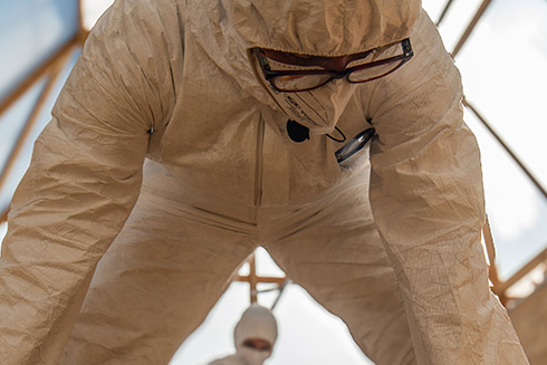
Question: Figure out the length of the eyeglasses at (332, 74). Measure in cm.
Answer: 15.3 centimetres

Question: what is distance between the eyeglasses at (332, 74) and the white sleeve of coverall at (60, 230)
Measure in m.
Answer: 0.335 metres

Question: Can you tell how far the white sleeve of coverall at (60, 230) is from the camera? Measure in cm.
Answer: 94.7 centimetres

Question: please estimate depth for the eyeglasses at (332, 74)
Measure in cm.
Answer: 89.9 centimetres

